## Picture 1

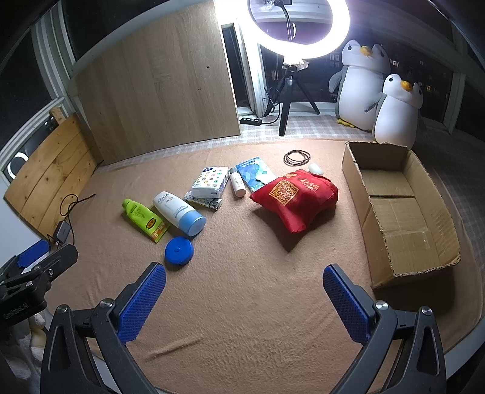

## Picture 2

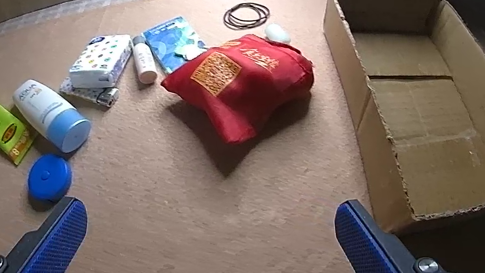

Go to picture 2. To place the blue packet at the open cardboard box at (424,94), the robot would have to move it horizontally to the right in the image.
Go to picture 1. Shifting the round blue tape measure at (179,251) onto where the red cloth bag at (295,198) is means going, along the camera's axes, 7 inches right, 3 inches up and 1 inch back.
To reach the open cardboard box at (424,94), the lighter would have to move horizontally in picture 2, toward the right.
